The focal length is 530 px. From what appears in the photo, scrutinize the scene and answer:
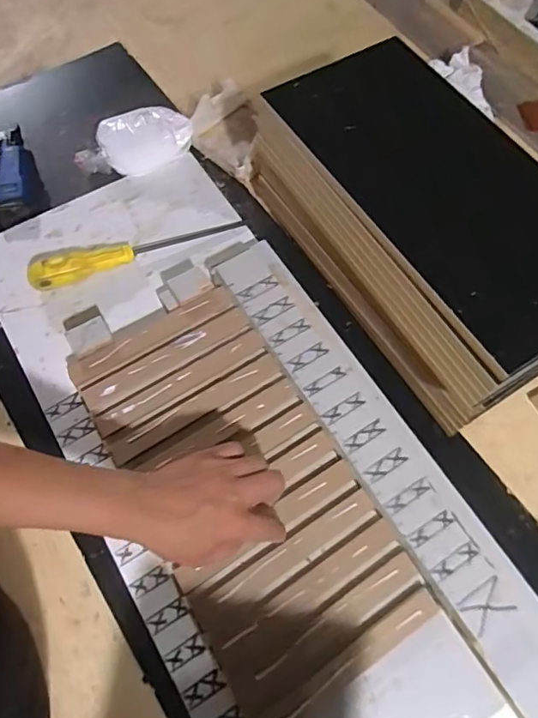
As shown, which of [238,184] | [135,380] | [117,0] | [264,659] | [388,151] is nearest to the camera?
[264,659]

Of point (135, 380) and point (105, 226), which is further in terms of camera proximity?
point (105, 226)

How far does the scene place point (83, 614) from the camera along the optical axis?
485 millimetres

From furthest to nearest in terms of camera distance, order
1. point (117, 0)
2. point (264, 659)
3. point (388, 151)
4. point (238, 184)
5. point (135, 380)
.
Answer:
point (117, 0), point (238, 184), point (388, 151), point (135, 380), point (264, 659)

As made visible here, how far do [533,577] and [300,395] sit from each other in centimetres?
27.5

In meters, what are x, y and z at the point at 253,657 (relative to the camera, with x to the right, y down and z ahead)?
(-0.015, 0.238, 0.448)

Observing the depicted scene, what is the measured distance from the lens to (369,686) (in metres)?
0.46

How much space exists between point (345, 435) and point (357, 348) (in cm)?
12.9

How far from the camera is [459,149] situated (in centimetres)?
59.3

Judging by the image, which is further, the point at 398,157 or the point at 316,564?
the point at 398,157

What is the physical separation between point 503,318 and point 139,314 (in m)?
0.49

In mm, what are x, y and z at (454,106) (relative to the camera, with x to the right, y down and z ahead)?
(198, -273, 556)

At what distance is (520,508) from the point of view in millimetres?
555

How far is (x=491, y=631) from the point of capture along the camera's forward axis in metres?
0.47

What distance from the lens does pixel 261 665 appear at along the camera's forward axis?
17.56 inches

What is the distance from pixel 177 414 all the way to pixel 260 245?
8.51 inches

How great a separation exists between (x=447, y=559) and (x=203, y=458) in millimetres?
228

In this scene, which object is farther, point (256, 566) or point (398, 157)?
point (398, 157)

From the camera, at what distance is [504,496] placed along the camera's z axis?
558 millimetres

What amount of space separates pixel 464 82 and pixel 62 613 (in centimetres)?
81.6

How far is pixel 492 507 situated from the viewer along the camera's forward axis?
554mm

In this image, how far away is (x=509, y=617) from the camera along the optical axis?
470mm

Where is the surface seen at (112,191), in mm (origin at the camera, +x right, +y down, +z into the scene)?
(-194, -208, 621)
